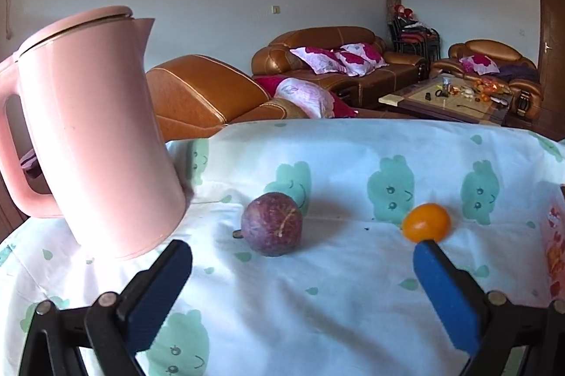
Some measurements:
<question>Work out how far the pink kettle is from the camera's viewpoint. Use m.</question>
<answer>0.157 meters</answer>
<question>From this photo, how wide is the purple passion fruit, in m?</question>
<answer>0.047 meters</answer>
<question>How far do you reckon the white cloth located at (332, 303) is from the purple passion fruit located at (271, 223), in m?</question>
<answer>0.070 meters</answer>
